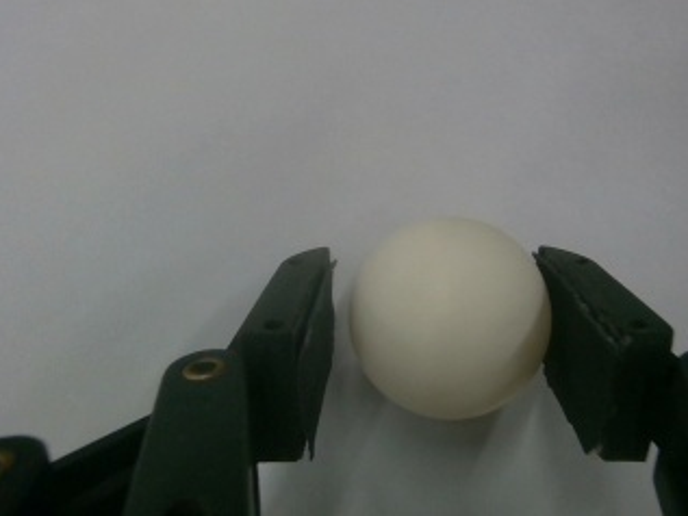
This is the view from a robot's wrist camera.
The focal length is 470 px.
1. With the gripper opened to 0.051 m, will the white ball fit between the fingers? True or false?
true
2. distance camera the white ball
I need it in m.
0.072
